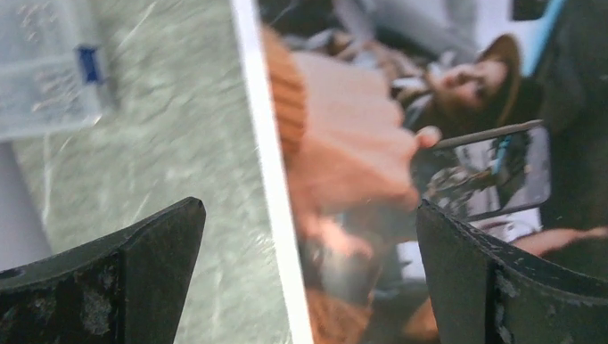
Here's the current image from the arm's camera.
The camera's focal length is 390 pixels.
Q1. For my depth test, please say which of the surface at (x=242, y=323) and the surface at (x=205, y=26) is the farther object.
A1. the surface at (x=242, y=323)

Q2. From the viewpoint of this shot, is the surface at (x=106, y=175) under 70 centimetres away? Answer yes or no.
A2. yes

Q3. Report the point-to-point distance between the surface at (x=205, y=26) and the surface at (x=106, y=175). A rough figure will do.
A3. 15 centimetres

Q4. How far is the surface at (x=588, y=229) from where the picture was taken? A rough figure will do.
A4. 30 centimetres

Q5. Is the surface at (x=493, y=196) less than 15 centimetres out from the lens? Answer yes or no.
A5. no

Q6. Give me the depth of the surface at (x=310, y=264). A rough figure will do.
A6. 34 centimetres

